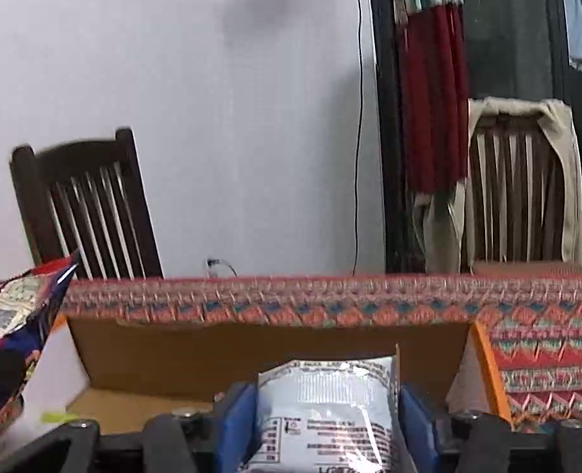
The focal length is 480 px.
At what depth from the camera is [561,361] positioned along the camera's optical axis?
34.9 centimetres

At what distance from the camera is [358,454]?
112 millimetres

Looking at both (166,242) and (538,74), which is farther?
(538,74)

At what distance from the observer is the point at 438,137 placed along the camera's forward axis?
1386 millimetres

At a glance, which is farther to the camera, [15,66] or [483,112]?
[483,112]

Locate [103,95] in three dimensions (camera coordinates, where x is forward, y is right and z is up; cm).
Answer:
(113.1, -48.6, 36.9)

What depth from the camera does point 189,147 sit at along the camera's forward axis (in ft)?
5.28

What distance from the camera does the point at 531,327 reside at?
41.8cm

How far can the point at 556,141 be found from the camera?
1357 mm

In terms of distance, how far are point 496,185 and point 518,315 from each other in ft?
3.69

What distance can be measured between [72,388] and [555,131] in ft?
4.96

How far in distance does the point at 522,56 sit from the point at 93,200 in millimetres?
1702

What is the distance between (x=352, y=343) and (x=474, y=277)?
309mm

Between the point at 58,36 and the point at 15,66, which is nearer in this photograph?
the point at 15,66

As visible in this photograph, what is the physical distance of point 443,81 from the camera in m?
1.33

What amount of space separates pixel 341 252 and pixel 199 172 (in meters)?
0.69

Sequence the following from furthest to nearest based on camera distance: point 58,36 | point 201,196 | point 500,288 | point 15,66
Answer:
point 201,196 > point 58,36 > point 15,66 > point 500,288

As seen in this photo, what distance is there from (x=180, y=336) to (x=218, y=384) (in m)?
0.05

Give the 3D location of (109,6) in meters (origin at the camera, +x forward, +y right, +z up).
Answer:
(1.124, -0.499, 0.630)

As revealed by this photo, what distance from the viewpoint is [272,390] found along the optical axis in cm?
13.1

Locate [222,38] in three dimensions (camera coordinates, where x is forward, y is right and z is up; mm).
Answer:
(1848, -293, 822)

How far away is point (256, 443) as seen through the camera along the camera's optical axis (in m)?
0.12

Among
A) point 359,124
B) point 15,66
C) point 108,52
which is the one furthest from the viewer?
point 359,124
